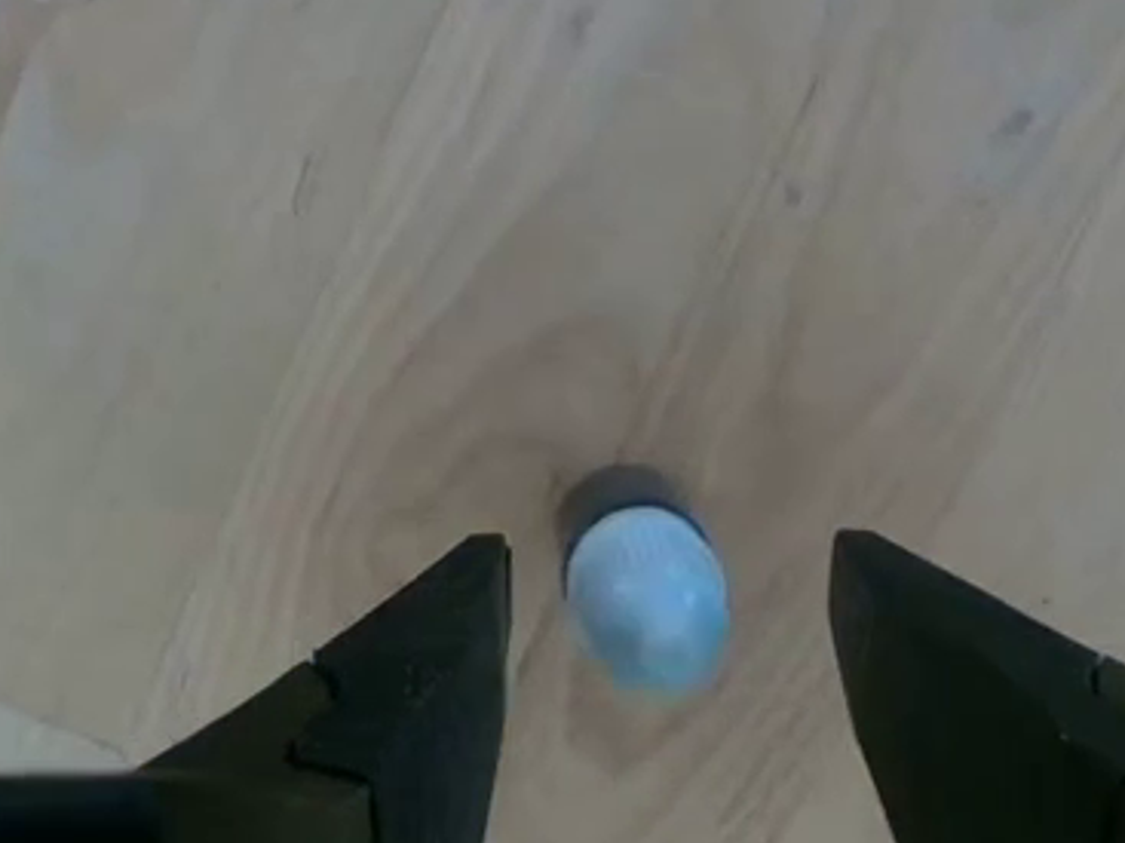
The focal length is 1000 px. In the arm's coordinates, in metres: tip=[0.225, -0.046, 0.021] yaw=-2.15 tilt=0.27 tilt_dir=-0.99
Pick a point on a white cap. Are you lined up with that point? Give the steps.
White cap: pixel (645, 596)
Where the gripper would land: (657, 558)
Gap right in the picture: about -0.002 m
Gap up in the picture: about -0.004 m
Picture right, in the arm's axes = (cos(yaw), sin(yaw)) = (cos(-2.15), sin(-2.15)) = (-0.547, -0.837)
Picture up, in the arm's axes = (-sin(yaw), cos(yaw)) = (0.837, -0.547)
Move = gap right * picture right + gap up * picture up = -0.002 * (-0.547, -0.837) + (-0.004) * (0.837, -0.547) = (-0.002, 0.004) m
Goal = tip + move = (0.225, -0.046) + (-0.002, 0.004) = (0.223, -0.042) m
Distance to move = sqrt((-0.002)^2 + 0.004^2) = 0.004 m
Lined up (within 0.02 m)? 0.004 < 0.02, so yes
